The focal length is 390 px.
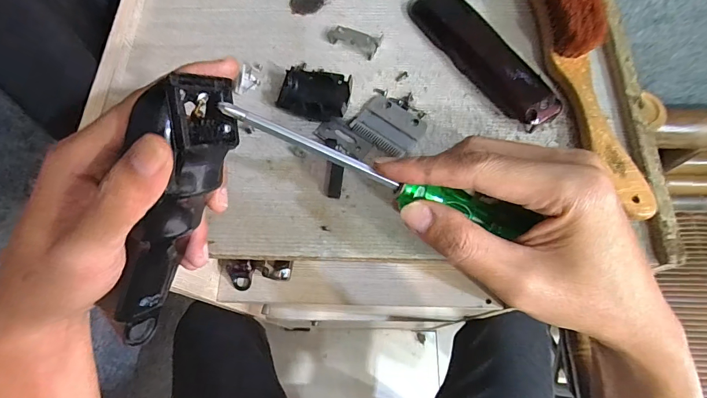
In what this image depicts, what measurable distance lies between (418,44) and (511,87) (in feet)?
0.266

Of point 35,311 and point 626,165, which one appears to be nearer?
point 35,311

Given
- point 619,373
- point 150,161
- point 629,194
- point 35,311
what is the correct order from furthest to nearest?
point 629,194
point 619,373
point 35,311
point 150,161

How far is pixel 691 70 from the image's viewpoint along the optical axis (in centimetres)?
55.0

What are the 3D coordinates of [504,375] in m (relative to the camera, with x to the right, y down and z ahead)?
(0.208, 0.244, 0.538)

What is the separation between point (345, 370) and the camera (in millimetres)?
1070

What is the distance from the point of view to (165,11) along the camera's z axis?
0.321 metres

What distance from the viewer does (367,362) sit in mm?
1075

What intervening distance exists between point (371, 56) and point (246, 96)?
0.332 feet

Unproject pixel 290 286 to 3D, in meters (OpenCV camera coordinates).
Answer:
(-0.084, 0.116, 0.513)

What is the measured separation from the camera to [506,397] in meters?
0.520

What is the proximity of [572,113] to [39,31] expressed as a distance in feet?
1.189

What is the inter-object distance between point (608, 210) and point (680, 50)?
51.9 cm

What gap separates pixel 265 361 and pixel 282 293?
0.173 meters

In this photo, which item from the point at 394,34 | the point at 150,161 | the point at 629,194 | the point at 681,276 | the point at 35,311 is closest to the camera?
the point at 150,161

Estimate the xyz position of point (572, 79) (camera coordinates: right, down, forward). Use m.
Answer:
(0.156, -0.085, 0.277)

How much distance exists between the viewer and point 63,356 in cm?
23.2

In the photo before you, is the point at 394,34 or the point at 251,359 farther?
the point at 251,359

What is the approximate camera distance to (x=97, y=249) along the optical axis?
177 mm

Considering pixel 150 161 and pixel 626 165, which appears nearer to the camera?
pixel 150 161

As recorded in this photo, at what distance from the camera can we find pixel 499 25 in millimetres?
316

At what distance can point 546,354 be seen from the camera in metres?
0.587

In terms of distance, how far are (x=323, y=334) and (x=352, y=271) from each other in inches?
25.66
